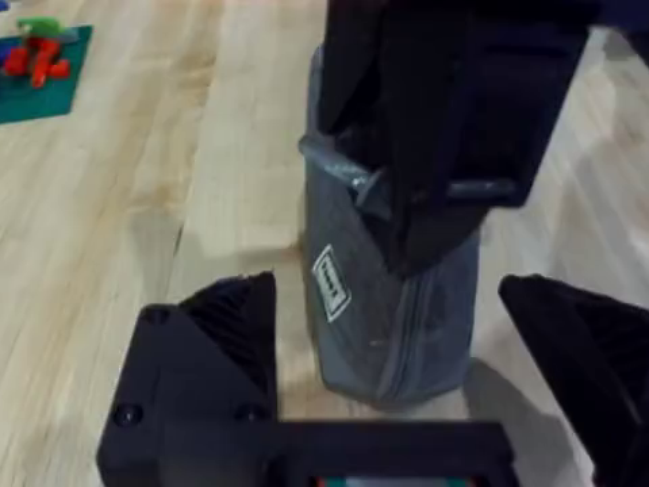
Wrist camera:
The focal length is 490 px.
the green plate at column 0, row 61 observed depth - 46.7 centimeters
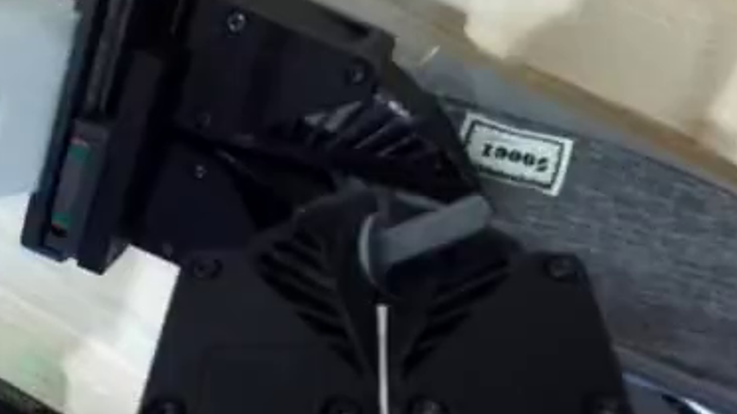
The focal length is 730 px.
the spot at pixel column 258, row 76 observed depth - 19.6 centimeters
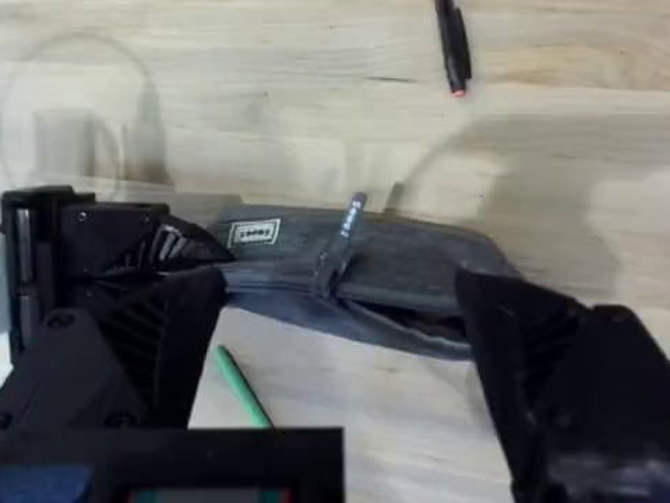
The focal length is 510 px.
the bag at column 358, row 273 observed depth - 29.0 centimeters
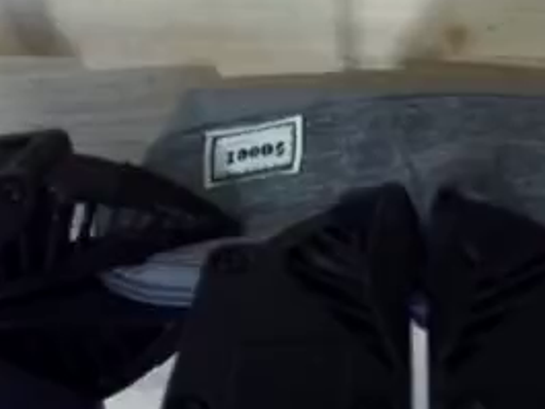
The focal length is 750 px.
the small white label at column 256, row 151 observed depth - 25.9 centimeters
